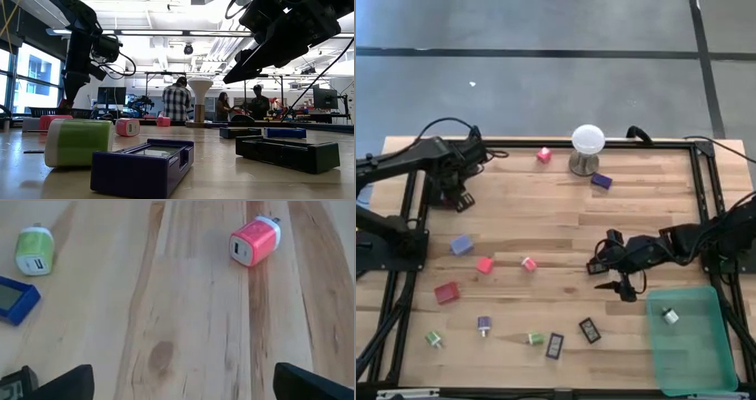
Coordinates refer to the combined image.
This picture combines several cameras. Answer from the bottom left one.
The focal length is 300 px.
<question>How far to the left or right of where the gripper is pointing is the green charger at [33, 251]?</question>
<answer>left 12.4 centimetres</answer>
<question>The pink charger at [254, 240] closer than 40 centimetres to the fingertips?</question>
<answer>yes</answer>
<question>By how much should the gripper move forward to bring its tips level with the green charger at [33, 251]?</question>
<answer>approx. 17.3 centimetres</answer>
